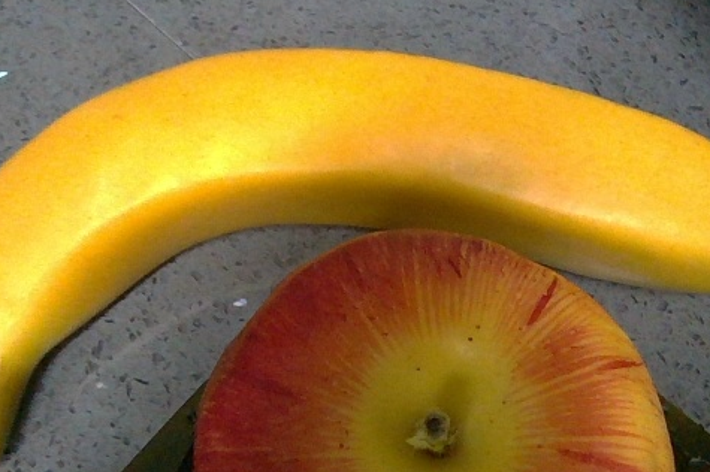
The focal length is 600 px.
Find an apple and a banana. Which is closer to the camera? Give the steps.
Apple: at (432, 429), depth ≈ 6.9 cm
Banana: at (210, 147), depth ≈ 12.8 cm
Compare the depths: 6.9 < 12.8
Answer: apple
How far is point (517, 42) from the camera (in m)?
0.178
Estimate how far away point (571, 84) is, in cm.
17.1
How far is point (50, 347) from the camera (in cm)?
13.6
